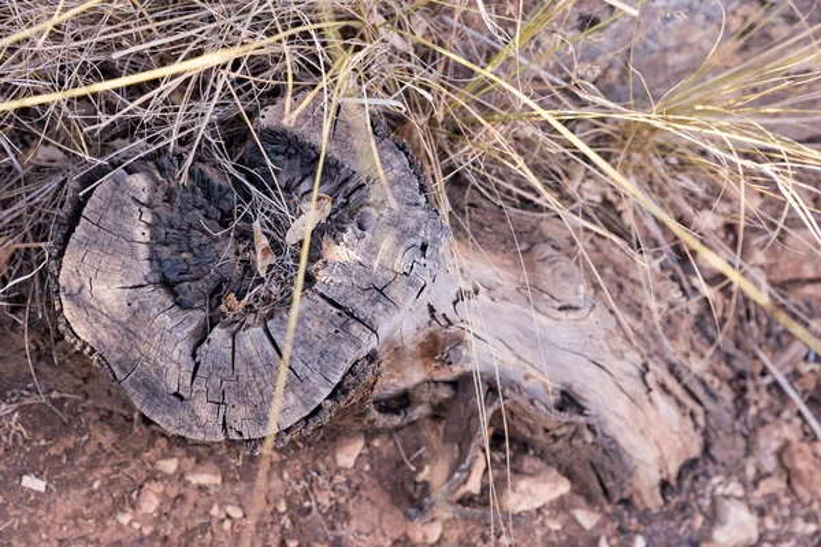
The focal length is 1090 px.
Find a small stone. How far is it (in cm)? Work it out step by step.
Location: (532, 490)
Opposite edges: (500, 502), (567, 479)
Apparent size = √((567 - 500)² + (502 - 479)²) = 71 px
Actual size ≈ 4.3 cm
Depth = focal length · actual size / apparent size = 1090 · 4.3 / 71 = 66.0 cm
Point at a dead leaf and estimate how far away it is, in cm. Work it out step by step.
Location: (262, 249)
Opposite edges: (256, 220), (264, 274)
Apparent size = √((264 - 256)² + (274 - 220)²) = 55 px
Actual size ≈ 2.7 cm
Depth = focal length · actual size / apparent size = 1090 · 2.7 / 55 = 53.5 cm
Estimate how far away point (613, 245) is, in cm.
67.8
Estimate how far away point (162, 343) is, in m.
0.52
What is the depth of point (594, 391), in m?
0.64
